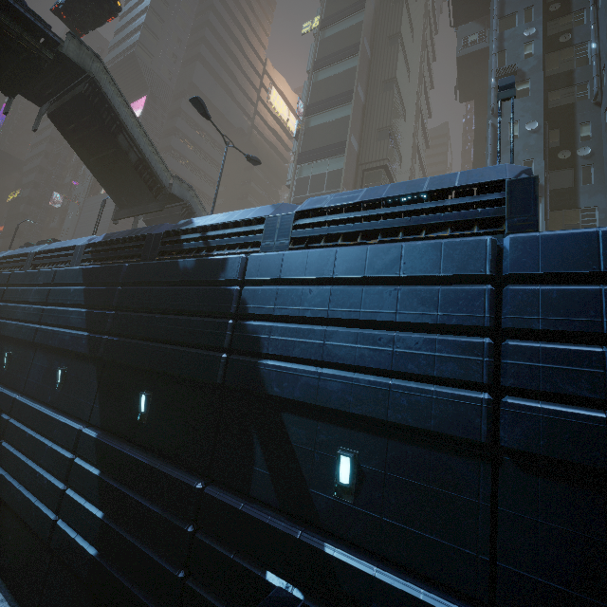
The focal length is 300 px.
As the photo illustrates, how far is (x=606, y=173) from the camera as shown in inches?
687

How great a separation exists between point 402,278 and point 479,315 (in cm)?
155

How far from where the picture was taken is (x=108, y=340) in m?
10.9

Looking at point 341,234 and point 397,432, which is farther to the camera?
point 341,234

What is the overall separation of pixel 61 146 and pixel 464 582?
72.5 metres

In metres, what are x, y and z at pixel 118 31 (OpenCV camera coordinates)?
(-27.32, -40.04, 44.72)

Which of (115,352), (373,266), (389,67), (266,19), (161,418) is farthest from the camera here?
(266,19)

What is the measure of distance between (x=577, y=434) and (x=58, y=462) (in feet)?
47.2

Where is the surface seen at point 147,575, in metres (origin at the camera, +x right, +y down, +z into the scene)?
(-3.84, 6.69, 7.47)

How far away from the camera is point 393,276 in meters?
6.26

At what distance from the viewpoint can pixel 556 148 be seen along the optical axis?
1930 cm

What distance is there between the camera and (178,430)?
8430mm

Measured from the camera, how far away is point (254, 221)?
9.35 metres

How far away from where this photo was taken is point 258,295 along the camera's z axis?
7918mm

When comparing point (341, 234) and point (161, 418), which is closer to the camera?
point (341, 234)

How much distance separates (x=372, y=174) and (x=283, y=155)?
3717 centimetres

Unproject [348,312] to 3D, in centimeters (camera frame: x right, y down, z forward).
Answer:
(97, 19, 654)

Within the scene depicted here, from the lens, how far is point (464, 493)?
4.97 m

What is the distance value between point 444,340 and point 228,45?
60.8m

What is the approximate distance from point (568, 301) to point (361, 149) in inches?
1241

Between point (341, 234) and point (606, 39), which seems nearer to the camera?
point (341, 234)

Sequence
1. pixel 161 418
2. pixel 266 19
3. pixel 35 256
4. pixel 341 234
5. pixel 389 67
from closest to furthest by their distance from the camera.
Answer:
pixel 341 234, pixel 161 418, pixel 35 256, pixel 389 67, pixel 266 19

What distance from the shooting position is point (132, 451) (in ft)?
29.3
